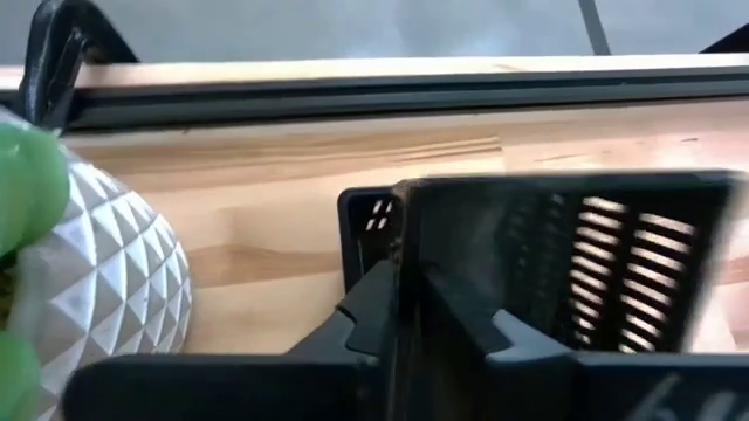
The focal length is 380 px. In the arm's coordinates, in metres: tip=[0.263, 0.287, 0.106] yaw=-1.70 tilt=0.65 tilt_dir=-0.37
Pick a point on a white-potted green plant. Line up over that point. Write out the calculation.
White-potted green plant: pixel (82, 294)
Where the gripper would land: (359, 300)
Gap right in the picture ≈ -0.089 m
Gap up in the picture ≈ -0.005 m
Picture right, in the arm's axes = (cos(yaw), sin(yaw)) = (cos(-1.70), sin(-1.70)) = (-0.129, -0.992)
Picture up, in the arm's axes = (-sin(yaw), cos(yaw)) = (0.992, -0.129)
Move = gap right · picture right + gap up · picture up = -0.089 · (-0.129, -0.992) + (-0.005) · (0.992, -0.129) = (0.007, 0.089) m
Goal = tip + move = (0.263, 0.287) + (0.007, 0.089) = (0.270, 0.376) m
Length of the move = √(0.007² + 0.089²) = 0.089 m
Lined up before moving (within 0.02 m)? 0.089 ≥ 0.02, so no
